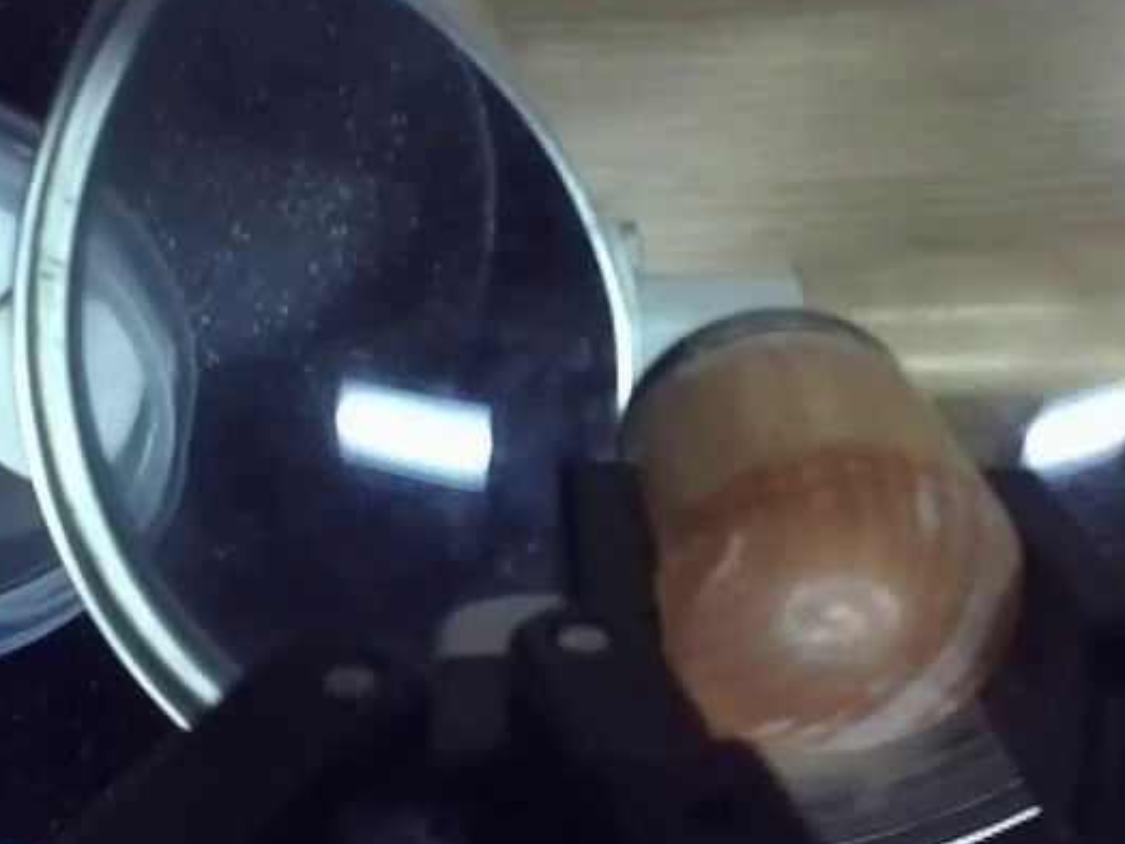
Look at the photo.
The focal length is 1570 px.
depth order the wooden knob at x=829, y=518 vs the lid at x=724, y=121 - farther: The lid.
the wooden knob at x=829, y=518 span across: 3 centimeters.
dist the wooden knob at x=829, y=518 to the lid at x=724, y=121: 17 centimeters.
